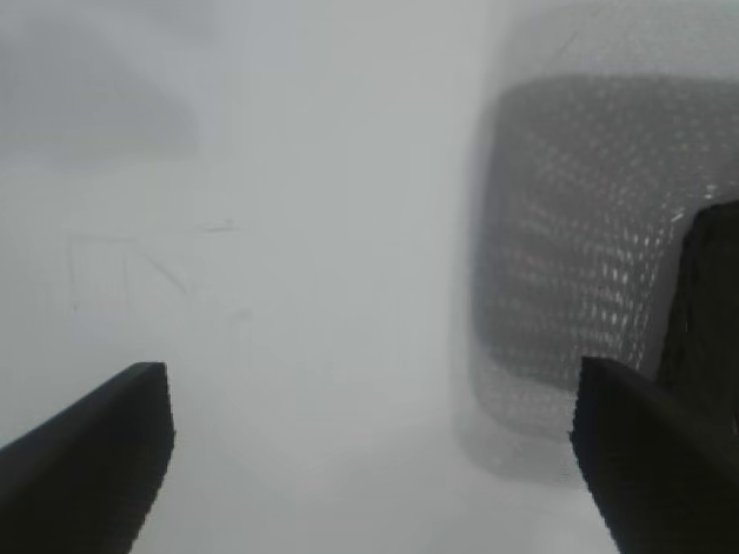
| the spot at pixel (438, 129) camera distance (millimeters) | 276 |
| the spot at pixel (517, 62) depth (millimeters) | 269 |
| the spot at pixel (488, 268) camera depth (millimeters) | 298 |
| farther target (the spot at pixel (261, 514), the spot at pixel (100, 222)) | spot at pixel (100, 222) |
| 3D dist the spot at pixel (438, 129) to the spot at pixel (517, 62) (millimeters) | 45 |
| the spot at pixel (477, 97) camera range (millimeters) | 272 |
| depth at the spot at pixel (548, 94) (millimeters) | 274 |
